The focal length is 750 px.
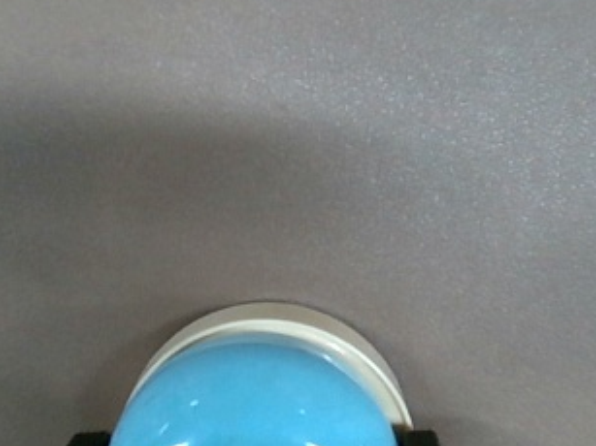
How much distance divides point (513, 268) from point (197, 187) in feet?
0.228

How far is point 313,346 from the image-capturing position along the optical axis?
142 millimetres

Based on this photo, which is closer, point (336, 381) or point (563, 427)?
point (336, 381)

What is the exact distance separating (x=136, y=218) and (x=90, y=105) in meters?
0.025

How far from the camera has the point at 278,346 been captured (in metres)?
0.135

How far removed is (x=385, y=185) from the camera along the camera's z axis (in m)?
0.159

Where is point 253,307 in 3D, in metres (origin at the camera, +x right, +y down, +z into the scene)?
(-0.009, 0.017, 0.157)

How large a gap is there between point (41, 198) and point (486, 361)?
101 millimetres

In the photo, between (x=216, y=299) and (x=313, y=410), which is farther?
(x=216, y=299)

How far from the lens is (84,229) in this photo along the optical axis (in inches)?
6.23

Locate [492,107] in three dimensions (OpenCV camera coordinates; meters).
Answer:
(0.041, -0.025, 0.158)

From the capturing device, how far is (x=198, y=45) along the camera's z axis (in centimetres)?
15.5

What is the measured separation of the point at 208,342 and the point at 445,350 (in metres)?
0.054

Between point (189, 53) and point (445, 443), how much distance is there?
10.0 centimetres

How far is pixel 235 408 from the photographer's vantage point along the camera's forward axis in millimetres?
124

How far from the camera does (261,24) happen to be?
155mm

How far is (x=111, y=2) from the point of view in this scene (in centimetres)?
15.4

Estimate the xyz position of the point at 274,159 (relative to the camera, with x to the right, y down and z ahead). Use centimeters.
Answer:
(-0.5, -1.3, 15.8)

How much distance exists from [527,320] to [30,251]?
0.107 metres

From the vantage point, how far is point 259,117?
157 millimetres
